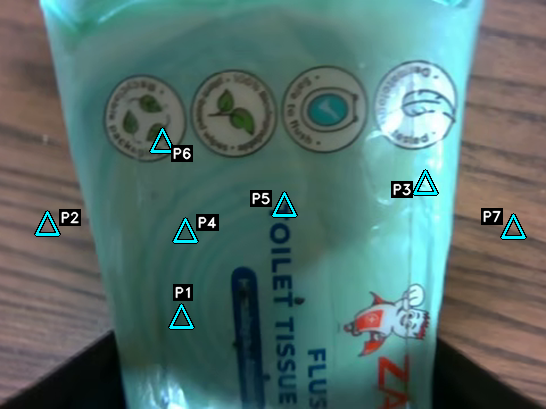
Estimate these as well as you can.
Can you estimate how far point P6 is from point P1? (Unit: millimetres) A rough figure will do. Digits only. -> 30
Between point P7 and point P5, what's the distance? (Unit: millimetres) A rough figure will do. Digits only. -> 64
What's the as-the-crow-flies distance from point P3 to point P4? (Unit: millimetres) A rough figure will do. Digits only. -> 42
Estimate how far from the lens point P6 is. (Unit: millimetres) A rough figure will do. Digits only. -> 60
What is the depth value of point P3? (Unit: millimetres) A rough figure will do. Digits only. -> 63
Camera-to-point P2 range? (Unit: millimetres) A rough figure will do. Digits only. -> 87
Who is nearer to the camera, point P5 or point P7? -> point P5
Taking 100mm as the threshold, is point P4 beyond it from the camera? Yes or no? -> no
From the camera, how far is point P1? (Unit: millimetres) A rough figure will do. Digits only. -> 65
